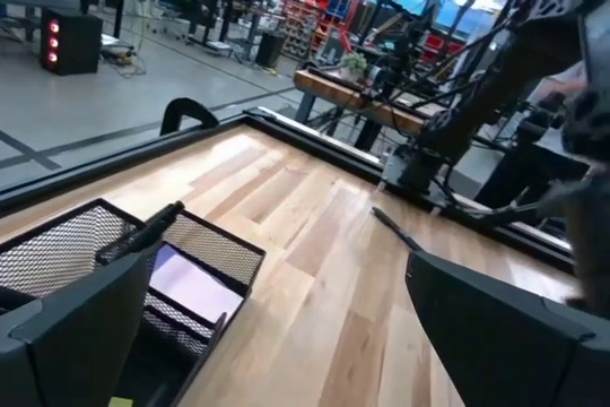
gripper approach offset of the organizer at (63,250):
10 cm
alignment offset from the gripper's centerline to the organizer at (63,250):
left: 12 cm, then down: 4 cm
